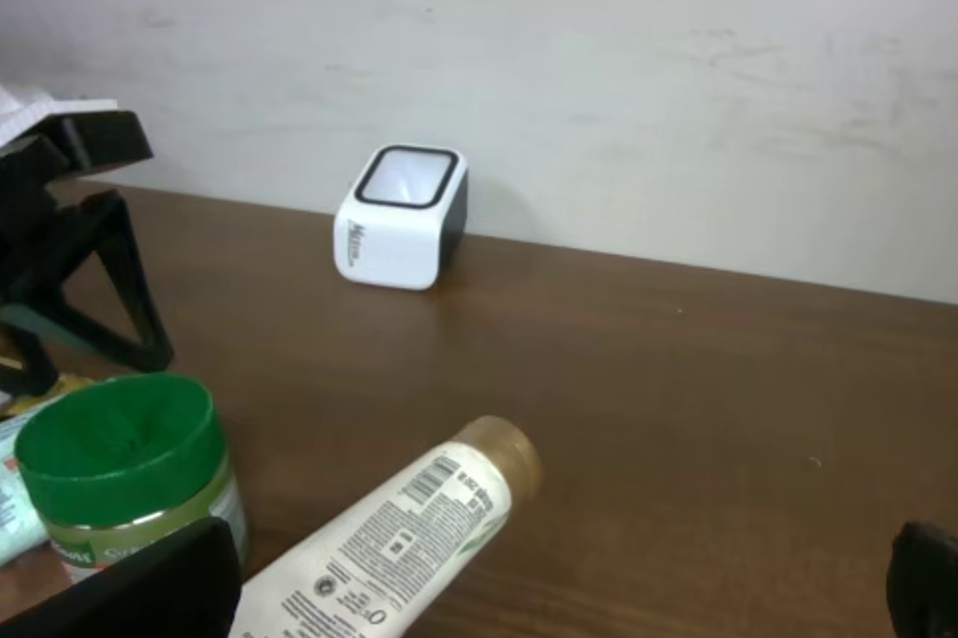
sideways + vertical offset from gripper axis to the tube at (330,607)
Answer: 84 millimeters to the left and 124 millimeters down
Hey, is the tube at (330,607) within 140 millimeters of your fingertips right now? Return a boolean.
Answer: false
